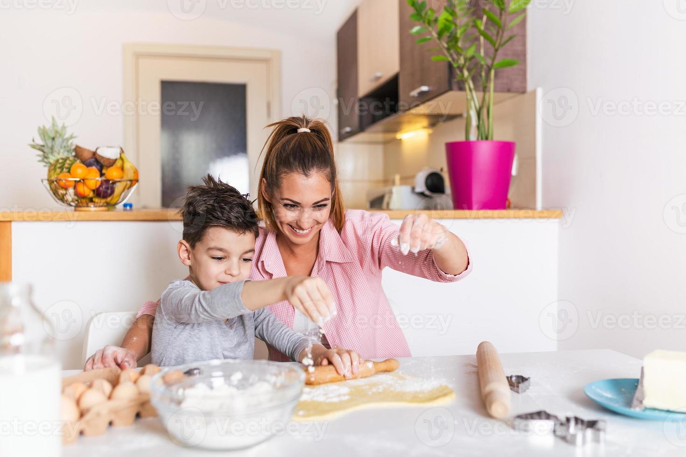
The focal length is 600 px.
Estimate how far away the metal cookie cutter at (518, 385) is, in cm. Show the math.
Edges: (507, 381), (530, 381)
True size parallel to the image plane ≈ 3.6 cm
Size in the image = 530 - 507 = 23 px
Distance = focal length × true size / size in the image = 600 × 3.6 / 23 = 93.9 cm
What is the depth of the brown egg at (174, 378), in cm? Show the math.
Edges: (162, 381), (183, 373)
True size parallel to the image plane ≈ 3.0 cm
Size in the image = √((183 - 162)² + (381 - 373)²) = 22 px
Distance = focal length × true size / size in the image = 600 × 3.0 / 22 = 81.8 cm
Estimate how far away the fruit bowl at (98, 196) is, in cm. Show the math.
Edges: (41, 182), (138, 182)
True size parallel to the image plane ≈ 29.6 cm
Size in the image = 138 - 41 = 97 px
Distance = focal length × true size / size in the image = 600 × 29.6 / 97 = 183.1 cm
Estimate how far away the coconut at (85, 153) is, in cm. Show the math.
Edges: (74, 149), (94, 156)
True size parallel to the image plane ≈ 6.6 cm
Size in the image = √((94 - 74)² + (156 - 149)²) = 21 px
Distance = focal length × true size / size in the image = 600 × 6.6 / 21 = 188.6 cm
